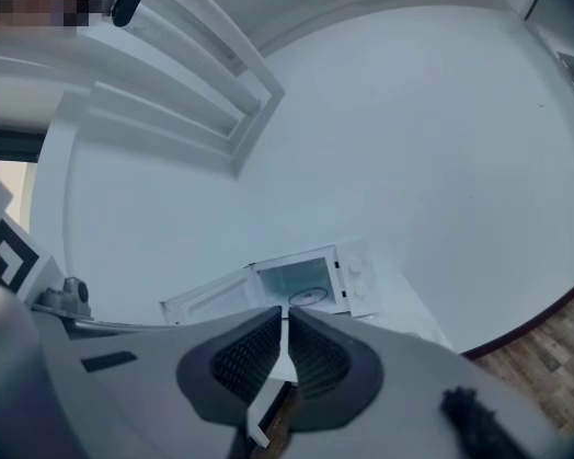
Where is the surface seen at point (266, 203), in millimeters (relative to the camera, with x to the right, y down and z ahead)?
(-120, -156, 963)

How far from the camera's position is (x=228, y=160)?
103.4 cm

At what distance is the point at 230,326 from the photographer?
0.237 ft

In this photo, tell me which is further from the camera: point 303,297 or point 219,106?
point 219,106

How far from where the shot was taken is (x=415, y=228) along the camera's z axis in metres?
0.65

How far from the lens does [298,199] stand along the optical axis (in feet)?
2.89

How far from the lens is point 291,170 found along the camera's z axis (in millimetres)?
884

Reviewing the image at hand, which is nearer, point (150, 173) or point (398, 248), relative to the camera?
point (150, 173)

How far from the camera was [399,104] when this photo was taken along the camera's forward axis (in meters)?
0.61

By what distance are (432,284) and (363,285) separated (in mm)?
521

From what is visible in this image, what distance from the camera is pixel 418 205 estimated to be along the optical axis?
0.63 m

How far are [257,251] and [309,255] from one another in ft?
1.78

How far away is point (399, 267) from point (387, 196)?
0.34 meters

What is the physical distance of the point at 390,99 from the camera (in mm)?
623

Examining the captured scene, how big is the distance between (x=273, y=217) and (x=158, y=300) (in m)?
0.69

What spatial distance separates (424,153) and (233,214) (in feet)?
3.46

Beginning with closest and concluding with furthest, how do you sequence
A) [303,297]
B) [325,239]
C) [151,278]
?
[151,278] → [303,297] → [325,239]

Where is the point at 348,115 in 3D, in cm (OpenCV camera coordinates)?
(32.6, -59.1, 72.5)

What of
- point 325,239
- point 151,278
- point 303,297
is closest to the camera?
point 151,278

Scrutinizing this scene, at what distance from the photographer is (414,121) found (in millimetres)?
592

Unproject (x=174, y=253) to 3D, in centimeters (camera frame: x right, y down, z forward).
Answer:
(-45.2, 10.0, 58.4)

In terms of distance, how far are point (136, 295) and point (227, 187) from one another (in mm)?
741
